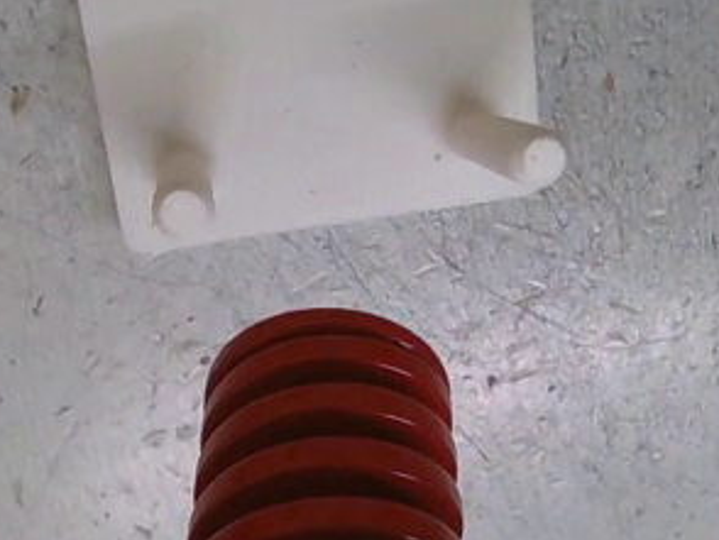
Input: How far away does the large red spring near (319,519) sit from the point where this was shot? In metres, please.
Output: Its depth is about 0.089 metres.
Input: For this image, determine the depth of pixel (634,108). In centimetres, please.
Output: Roughly 29.3 centimetres from the viewpoint.
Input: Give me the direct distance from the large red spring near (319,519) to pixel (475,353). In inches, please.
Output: They're about 8.6 inches apart.
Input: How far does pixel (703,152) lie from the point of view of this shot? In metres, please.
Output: That's 0.299 metres.
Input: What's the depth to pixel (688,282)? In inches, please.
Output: It's about 12.2 inches away.
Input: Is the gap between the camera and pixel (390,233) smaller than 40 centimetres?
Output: Yes.
